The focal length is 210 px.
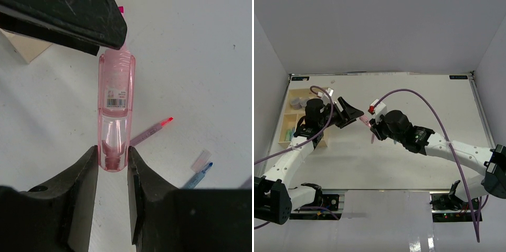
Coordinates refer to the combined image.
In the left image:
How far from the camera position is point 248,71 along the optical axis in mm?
385

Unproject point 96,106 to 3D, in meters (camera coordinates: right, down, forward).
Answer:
(-0.051, -0.034, 0.352)

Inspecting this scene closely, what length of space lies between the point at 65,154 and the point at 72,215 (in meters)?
0.27

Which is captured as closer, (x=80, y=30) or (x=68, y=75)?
(x=80, y=30)

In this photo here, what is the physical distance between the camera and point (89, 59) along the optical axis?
0.37 meters

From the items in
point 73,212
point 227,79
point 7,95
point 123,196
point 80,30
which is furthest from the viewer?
point 227,79

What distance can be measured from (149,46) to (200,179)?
25.2 cm

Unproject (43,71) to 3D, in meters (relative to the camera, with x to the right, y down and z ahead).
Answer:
(-0.147, -0.098, 0.363)

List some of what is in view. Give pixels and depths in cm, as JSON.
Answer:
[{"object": "pink marker", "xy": [115, 84], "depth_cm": 14.1}]

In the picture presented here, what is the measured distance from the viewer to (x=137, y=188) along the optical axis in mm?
78

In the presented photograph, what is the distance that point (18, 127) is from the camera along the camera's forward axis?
0.34 m

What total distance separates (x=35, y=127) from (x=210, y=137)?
0.967 ft

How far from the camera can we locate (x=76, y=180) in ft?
0.28

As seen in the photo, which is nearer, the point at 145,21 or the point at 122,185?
the point at 122,185

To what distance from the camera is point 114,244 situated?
302 mm

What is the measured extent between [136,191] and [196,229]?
0.05 m

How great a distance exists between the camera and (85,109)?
13.78 inches

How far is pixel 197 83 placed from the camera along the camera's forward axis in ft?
1.22
